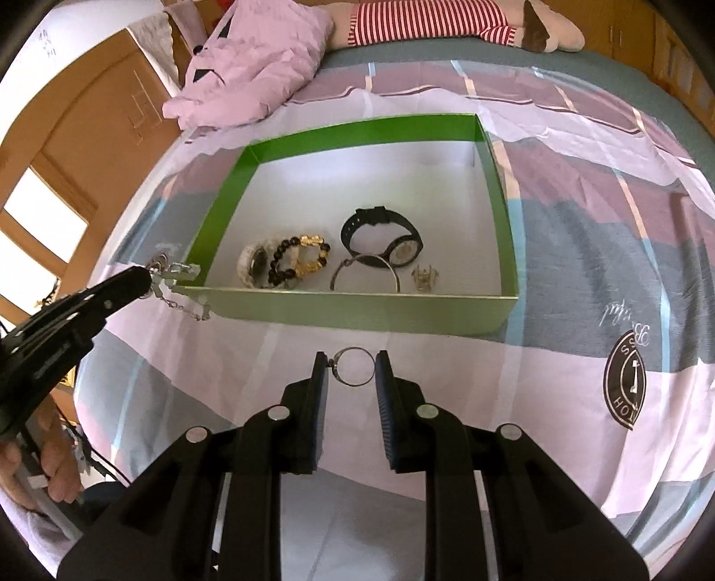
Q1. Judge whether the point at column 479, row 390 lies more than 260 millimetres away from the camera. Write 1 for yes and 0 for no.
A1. 0

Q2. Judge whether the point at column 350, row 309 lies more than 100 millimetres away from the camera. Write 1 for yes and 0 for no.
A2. 1

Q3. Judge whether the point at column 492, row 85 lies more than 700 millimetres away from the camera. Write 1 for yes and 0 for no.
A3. 0

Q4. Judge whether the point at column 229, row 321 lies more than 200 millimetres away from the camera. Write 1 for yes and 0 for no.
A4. 1

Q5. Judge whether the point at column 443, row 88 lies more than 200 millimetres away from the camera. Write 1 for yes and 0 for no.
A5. 1

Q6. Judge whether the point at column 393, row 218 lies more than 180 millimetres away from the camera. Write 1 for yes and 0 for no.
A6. 1

